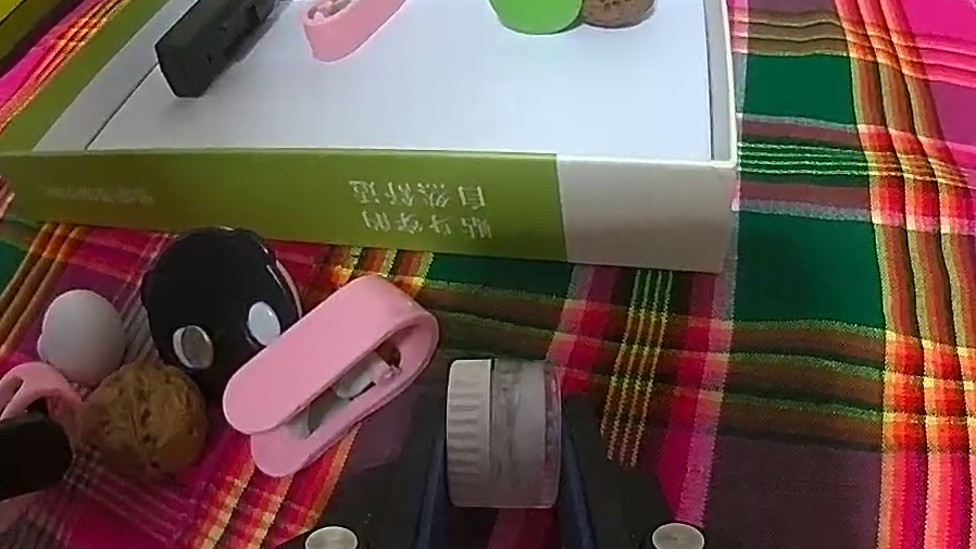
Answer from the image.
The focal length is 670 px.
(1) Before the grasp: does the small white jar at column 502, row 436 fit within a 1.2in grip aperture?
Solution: yep
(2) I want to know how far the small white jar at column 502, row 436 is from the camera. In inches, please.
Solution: Depth: 4.3in.
